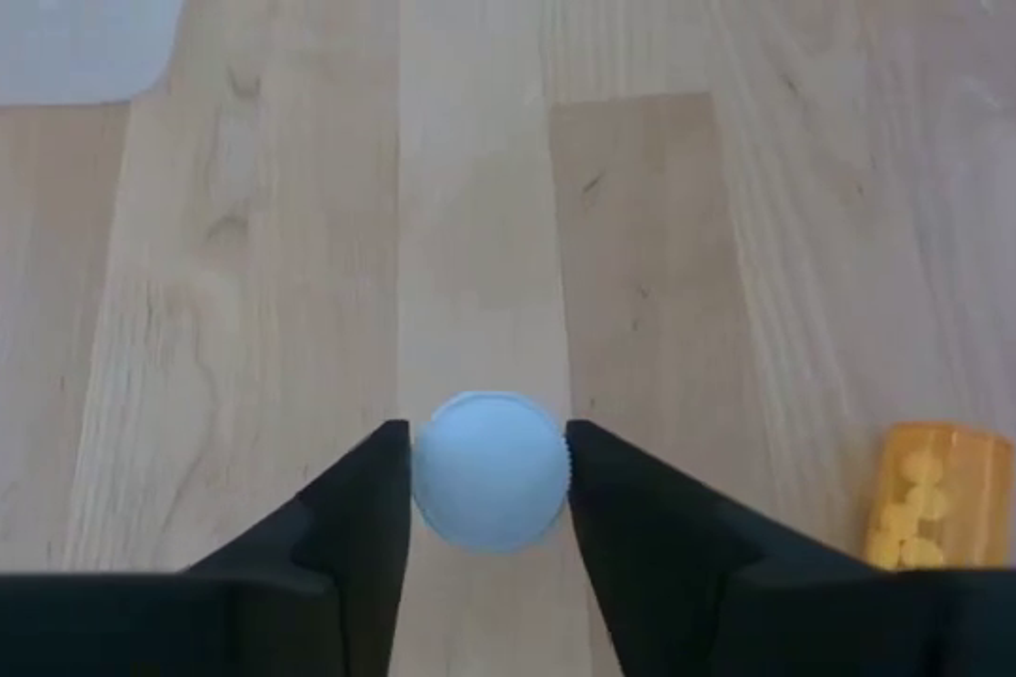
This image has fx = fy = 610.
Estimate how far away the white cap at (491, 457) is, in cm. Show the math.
Actual size ≈ 2.6 cm
Edges: (491, 392), (491, 551)
Apparent size = 551 - 392 = 159 px
Depth = focal length · actual size / apparent size = 610 · 2.6 / 159 = 10.0 cm
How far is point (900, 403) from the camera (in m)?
0.15
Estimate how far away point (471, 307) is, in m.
0.17
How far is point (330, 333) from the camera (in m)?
0.17
